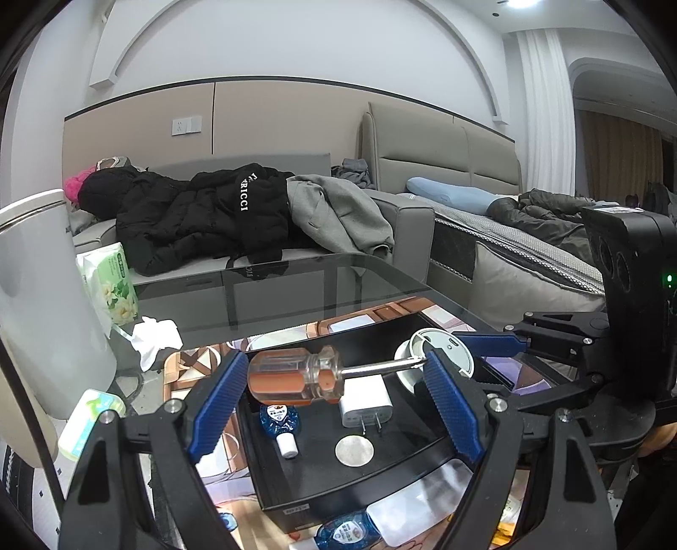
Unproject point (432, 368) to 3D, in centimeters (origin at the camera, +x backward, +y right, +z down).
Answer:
(-10.4, 4.2, 3.8)

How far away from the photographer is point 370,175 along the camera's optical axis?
1.42 metres

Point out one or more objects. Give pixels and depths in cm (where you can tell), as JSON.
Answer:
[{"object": "glass table", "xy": [339, 287]}, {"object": "small blue bottle", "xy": [279, 421], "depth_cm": 18.1}, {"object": "white charger plug", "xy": [366, 402], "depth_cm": 19.2}, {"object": "stubby screwdriver", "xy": [296, 375], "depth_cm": 10.4}, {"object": "round metal disc", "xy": [354, 451], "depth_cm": 17.2}, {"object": "tissue pack", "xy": [112, 283], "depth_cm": 27.0}]

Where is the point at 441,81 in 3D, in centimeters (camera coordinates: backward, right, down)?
(-147.8, 82.9, -157.6)

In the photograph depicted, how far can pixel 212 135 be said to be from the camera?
3.702ft

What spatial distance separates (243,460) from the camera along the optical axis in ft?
0.53

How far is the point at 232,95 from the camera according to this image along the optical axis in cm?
106.8

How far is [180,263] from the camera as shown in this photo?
2.296 feet

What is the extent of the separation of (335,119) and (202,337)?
1.47 m

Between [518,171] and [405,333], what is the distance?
275.9cm

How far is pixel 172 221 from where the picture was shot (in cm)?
70.8

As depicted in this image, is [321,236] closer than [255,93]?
Yes

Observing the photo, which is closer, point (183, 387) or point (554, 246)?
point (183, 387)

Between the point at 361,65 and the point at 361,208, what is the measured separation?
1190 millimetres

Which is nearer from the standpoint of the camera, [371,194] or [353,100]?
[371,194]

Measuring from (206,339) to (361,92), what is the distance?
5.414 ft

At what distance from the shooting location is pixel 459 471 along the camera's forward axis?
145mm

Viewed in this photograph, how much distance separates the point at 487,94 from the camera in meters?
1.67
